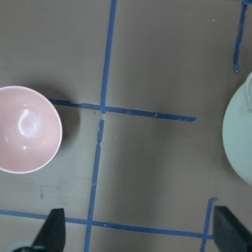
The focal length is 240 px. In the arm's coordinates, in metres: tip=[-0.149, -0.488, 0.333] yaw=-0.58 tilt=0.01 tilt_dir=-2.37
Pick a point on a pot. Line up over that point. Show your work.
Pot: at (243, 142)
Spot straight below the gripper: (125, 135)
Gap right in the image ~ 0.204 m
Gap up in the image ~ -0.001 m
Image right, in the arm's axes = (cos(yaw), sin(yaw)) = (cos(-0.58), sin(-0.58)) = (0.836, -0.548)
Image up, in the arm's axes = (-sin(yaw), cos(yaw)) = (0.548, 0.836)
Move = gap right * image right + gap up * image up = 0.204 * (0.836, -0.548) + (-0.001) * (0.548, 0.836) = (0.170, -0.113) m
New position = tip + move = (-0.149, -0.488) + (0.170, -0.113) = (0.021, -0.601) m
Distance to move = sqrt(0.170**2 + (-0.113)**2) = 0.204 m
Lined up before the move (within 0.02 m)? 0.204 >= 0.02, so no
